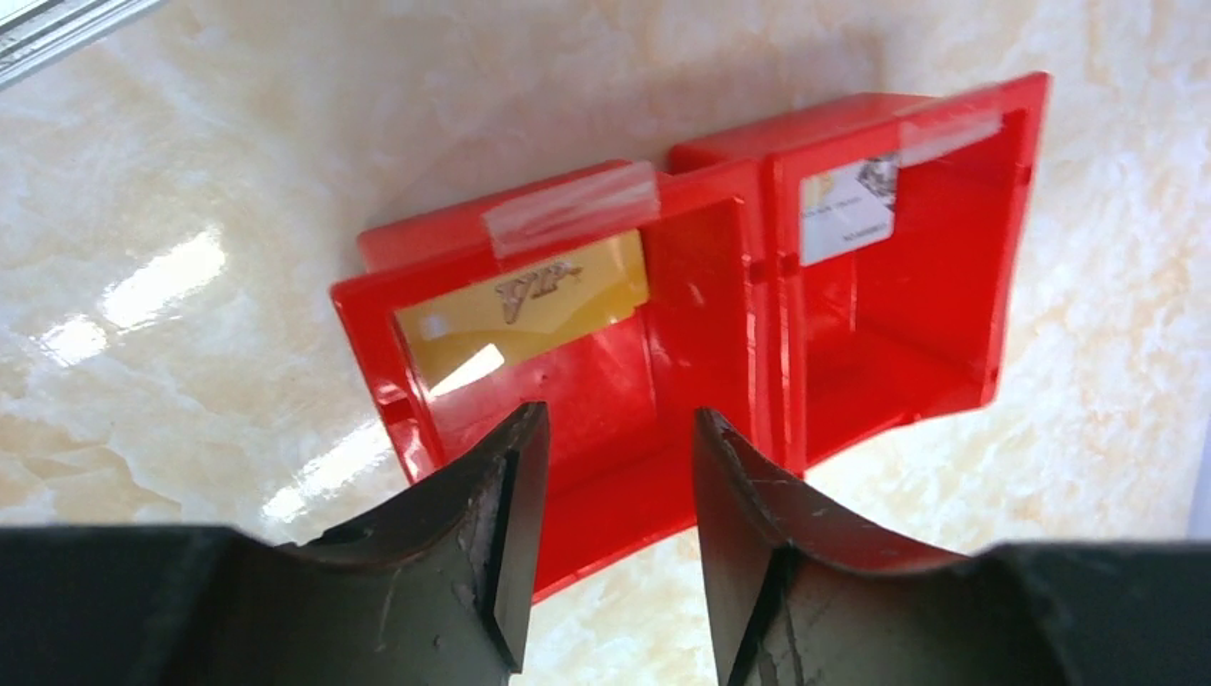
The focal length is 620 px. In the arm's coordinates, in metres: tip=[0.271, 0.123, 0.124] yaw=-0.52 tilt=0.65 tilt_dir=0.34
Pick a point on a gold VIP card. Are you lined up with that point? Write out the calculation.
Gold VIP card: at (501, 320)
Where the gripper would land if lowered straight down: (502, 309)
Gap right in the image ~ -0.001 m
Gap up in the image ~ -0.005 m
Image right, in the arm's axes = (cos(yaw), sin(yaw)) = (cos(-0.52), sin(-0.52)) = (0.868, -0.497)
Image up, in the arm's axes = (-sin(yaw), cos(yaw)) = (0.497, 0.868)
Move = gap right * image right + gap up * image up = -0.001 * (0.868, -0.497) + (-0.005) * (0.497, 0.868) = (-0.003, -0.004) m
New position = tip + move = (0.271, 0.123) + (-0.003, -0.004) = (0.268, 0.119) m
Length of the move = sqrt((-0.003)**2 + (-0.004)**2) = 0.005 m
Lined up (within 0.02 m)? 0.005 < 0.02, so yes
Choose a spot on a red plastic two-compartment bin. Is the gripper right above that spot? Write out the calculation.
Red plastic two-compartment bin: at (793, 339)
Where the gripper would land if lowered straight down: (502, 309)
Gap right in the image ~ 0.079 m
Gap up in the image ~ -0.002 m
Image right, in the arm's axes = (cos(yaw), sin(yaw)) = (cos(-0.52), sin(-0.52)) = (0.868, -0.497)
Image up, in the arm's axes = (-sin(yaw), cos(yaw)) = (0.497, 0.868)
Move = gap right * image right + gap up * image up = 0.079 * (0.868, -0.497) + (-0.002) * (0.497, 0.868) = (0.068, -0.041) m
New position = tip + move = (0.271, 0.123) + (0.068, -0.041) = (0.339, 0.082) m
Length of the move = sqrt(0.068**2 + (-0.041)**2) = 0.079 m
Lined up (within 0.02 m)? 0.079 >= 0.02, so no
